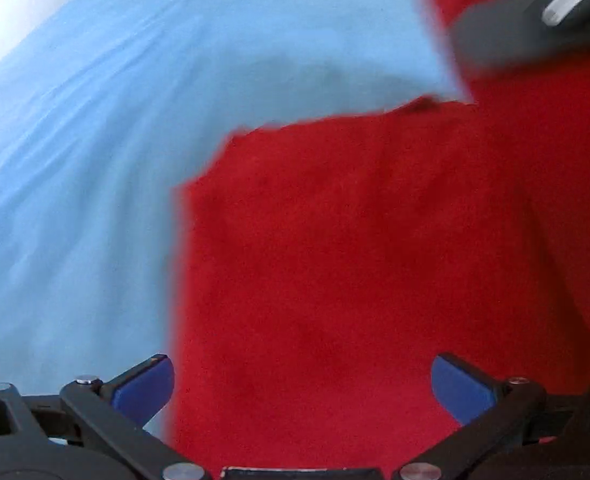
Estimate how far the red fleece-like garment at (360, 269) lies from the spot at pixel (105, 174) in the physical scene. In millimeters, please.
Roughly 212 mm.

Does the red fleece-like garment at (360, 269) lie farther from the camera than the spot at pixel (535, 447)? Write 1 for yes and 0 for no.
1

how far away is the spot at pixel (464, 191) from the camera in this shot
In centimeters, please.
Roughly 24.2 cm.

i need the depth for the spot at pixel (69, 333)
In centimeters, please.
Roughly 20.5 cm.

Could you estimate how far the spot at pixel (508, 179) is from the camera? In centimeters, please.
Roughly 24.6 cm.

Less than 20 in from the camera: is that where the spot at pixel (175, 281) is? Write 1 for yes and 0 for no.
1

